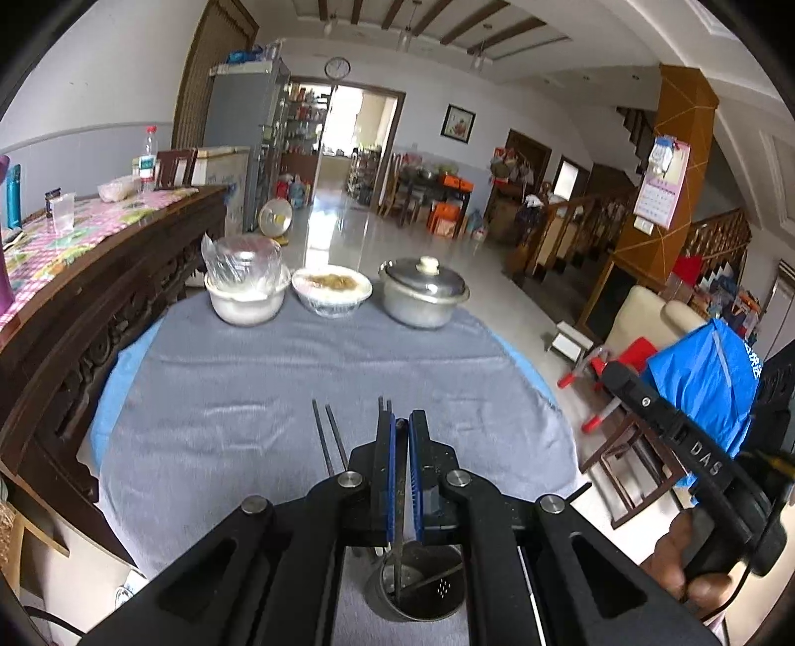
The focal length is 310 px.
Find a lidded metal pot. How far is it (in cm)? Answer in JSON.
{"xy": [424, 293], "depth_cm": 63.8}
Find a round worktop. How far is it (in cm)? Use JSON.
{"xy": [239, 398], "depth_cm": 41.1}
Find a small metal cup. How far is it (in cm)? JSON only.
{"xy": [416, 592], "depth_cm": 24.5}
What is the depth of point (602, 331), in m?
2.00
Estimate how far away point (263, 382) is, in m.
0.45
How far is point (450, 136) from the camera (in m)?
3.95
